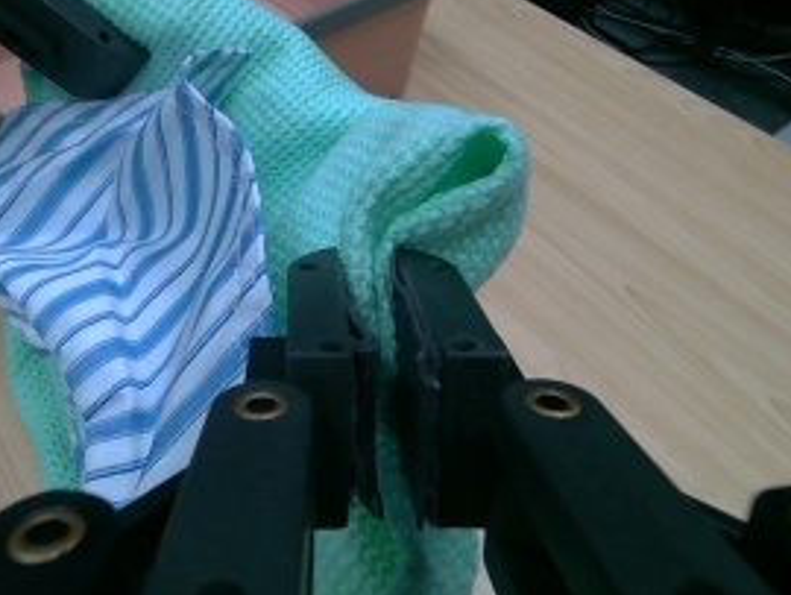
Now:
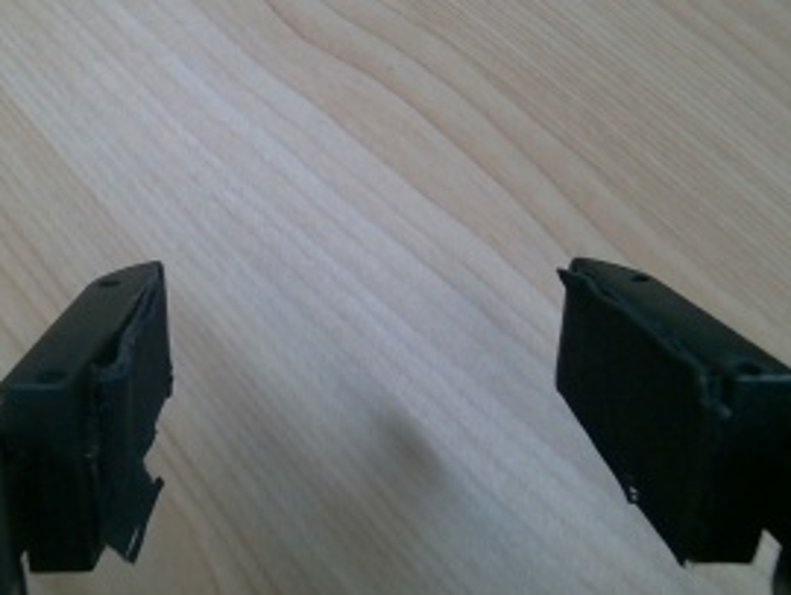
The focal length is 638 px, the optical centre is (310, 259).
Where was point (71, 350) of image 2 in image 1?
on the gripper
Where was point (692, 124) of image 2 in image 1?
out of view
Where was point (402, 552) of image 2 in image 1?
out of view
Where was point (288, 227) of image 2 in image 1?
out of view
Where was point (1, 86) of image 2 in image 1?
out of view
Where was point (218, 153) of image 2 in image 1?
out of view
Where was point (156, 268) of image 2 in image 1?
on the gripper
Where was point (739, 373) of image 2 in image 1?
on the gripper
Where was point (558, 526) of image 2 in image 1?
out of view
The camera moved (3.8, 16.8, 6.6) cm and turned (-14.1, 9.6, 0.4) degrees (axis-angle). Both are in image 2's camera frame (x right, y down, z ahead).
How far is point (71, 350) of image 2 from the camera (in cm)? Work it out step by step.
In image 1: it moves with the camera, so can't triangulate
Depth ≈ 7.1 cm
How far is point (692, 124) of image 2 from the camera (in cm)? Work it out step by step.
In image 1: out of view, so can't triangulate
Depth ≈ 18.1 cm
